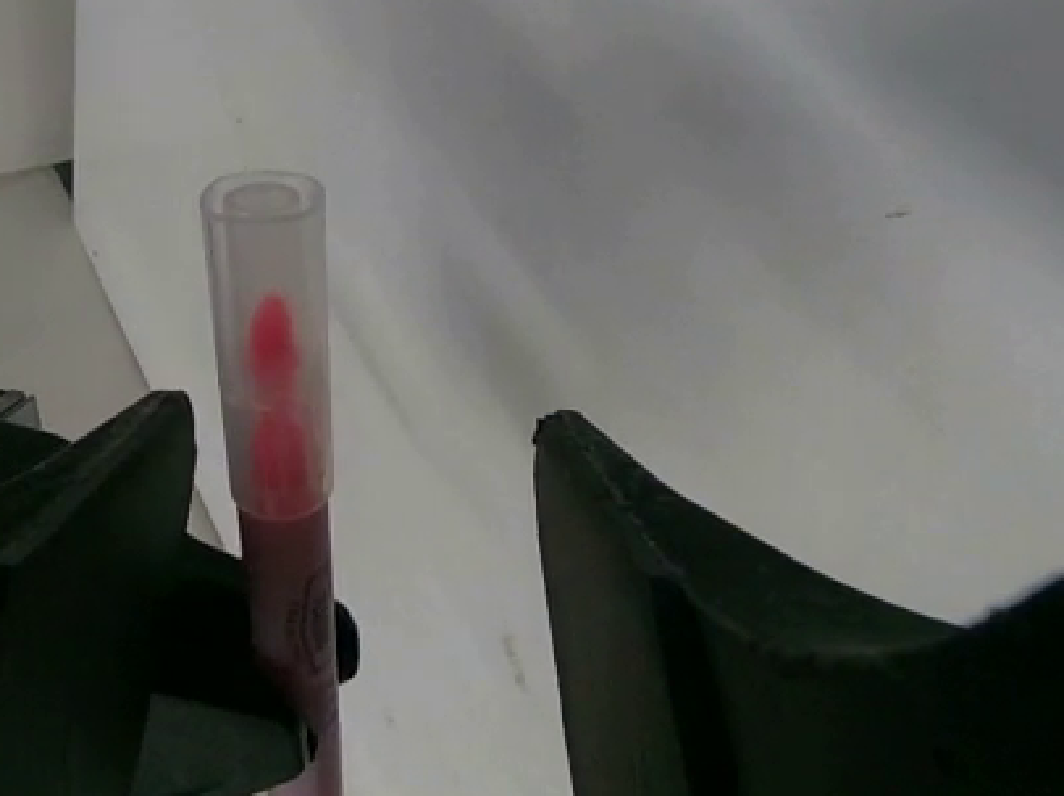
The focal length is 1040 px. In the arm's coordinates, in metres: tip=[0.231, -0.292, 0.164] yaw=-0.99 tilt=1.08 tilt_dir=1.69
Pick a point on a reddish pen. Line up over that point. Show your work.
Reddish pen: at (264, 221)
Going straight down, the gripper lands at: (983, 223)
Error right in the picture ≈ 0.016 m, after correcting for the viewing angle (in raw pixels, the point is left of the landing spot)
Error up in the picture ≈ 0.041 m
Picture right, in the arm's axes = (cos(yaw), sin(yaw)) = (cos(-0.99), sin(-0.99)) = (0.549, -0.836)
Picture up, in the arm's axes = (-sin(yaw), cos(yaw)) = (0.836, 0.549)
Move = error right × picture right + error up × picture up = 0.016 × (0.549, -0.836) + 0.041 × (0.836, 0.549) = (0.043, 0.009) m
New position = tip + move = (0.231, -0.292) + (0.043, 0.009) = (0.274, -0.283) m
Distance to move = √(0.043² + 0.009²) = 0.044 m
Lined up before the move (within 0.02 m)? 0.044 ≥ 0.02, so no
